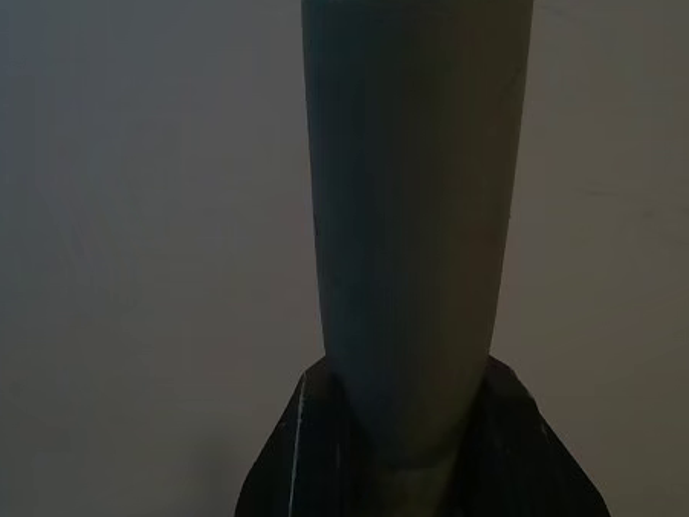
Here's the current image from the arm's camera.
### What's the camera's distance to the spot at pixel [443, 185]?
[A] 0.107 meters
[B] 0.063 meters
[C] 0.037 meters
B

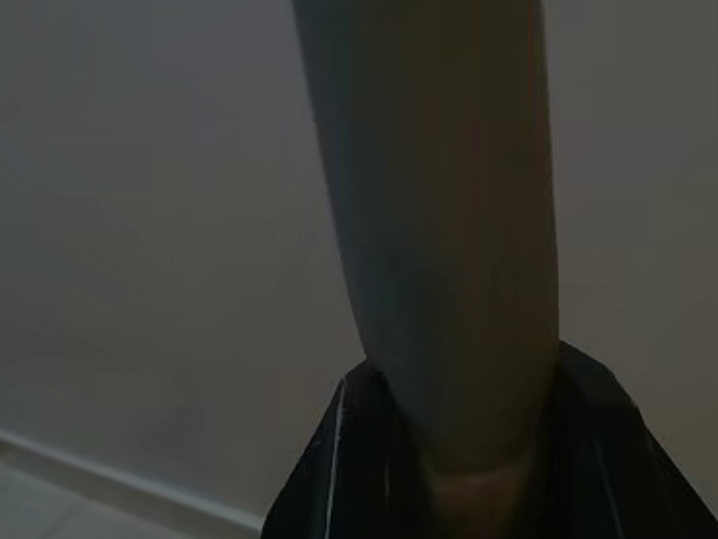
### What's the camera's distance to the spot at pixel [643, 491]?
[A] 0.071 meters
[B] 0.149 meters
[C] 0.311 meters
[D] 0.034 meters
A

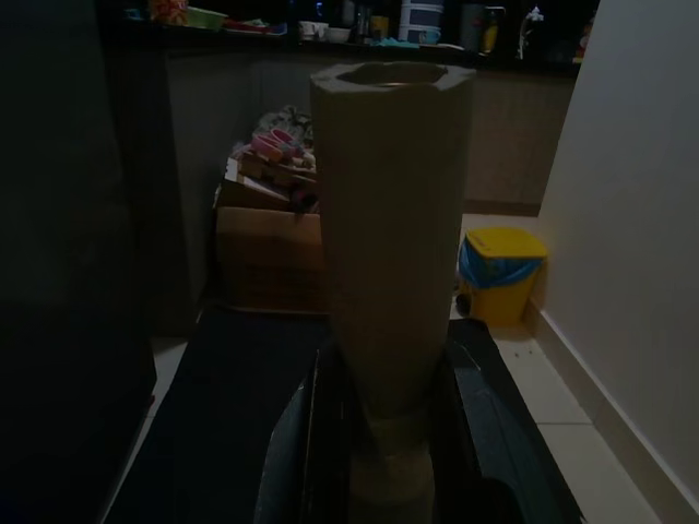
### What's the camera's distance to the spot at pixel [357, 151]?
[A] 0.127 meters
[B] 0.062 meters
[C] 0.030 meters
B

